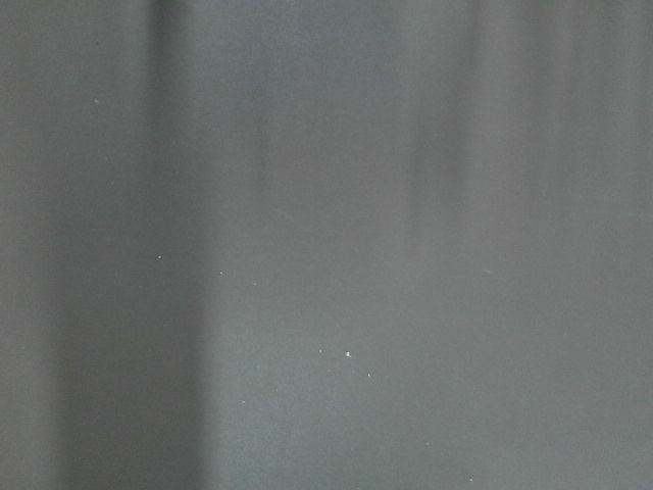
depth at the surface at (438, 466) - 0.324 m
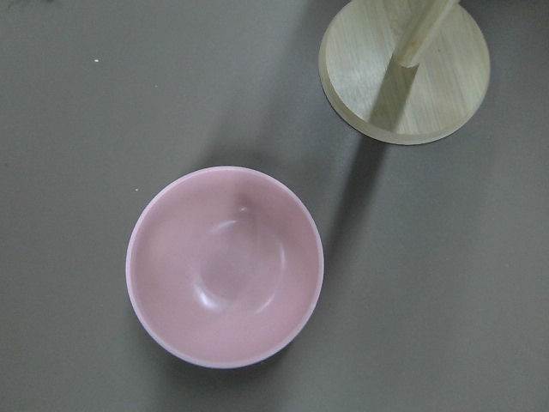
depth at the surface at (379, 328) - 0.317 m
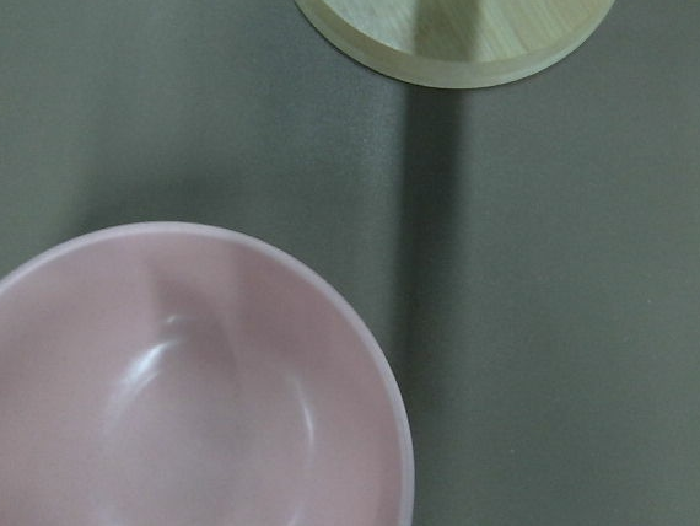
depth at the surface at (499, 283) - 0.218 m
